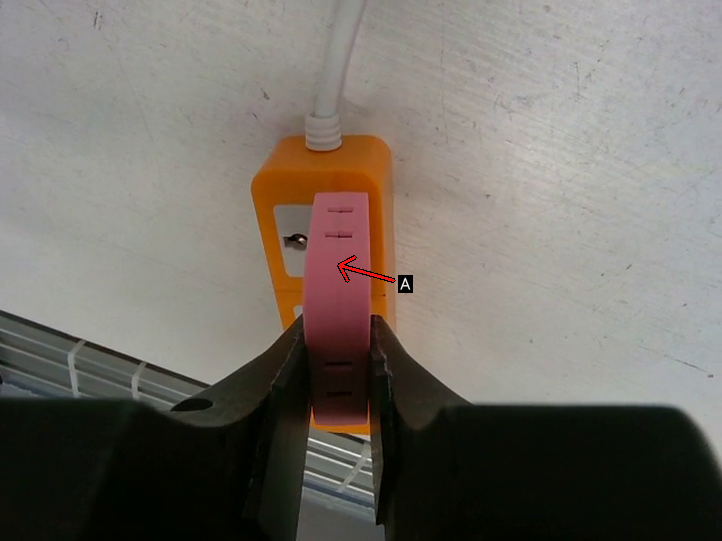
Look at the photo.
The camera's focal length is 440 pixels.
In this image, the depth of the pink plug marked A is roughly 11.2 centimetres.
